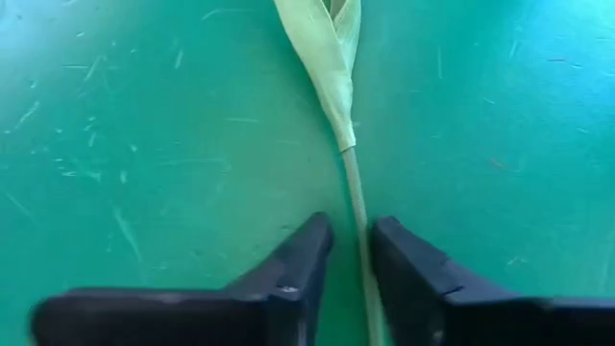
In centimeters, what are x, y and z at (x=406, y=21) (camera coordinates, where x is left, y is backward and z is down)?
(-3.2, -10.3, -5.1)

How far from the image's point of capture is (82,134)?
4.05 inches

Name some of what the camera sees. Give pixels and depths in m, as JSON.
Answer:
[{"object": "pale green leaf", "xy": [332, 58], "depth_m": 0.092}]

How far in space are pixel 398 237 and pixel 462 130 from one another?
42 mm

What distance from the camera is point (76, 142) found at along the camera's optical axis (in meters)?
0.10

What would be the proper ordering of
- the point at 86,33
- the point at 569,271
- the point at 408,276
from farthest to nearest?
the point at 86,33, the point at 569,271, the point at 408,276

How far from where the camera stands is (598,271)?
84mm

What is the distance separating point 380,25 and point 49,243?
0.412 ft

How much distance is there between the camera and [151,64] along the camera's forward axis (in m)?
0.10

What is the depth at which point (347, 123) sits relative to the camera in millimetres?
91

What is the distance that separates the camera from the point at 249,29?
10.3 centimetres

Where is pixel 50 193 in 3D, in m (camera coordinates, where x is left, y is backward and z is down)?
(0.084, -0.100, 0.006)

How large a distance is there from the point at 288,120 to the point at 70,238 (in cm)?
7.8

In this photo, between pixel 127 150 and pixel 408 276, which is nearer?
pixel 408 276

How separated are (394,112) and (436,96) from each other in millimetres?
16

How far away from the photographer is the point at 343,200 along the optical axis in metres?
0.09

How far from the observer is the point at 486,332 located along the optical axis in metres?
0.04

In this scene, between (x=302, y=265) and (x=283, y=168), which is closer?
(x=302, y=265)
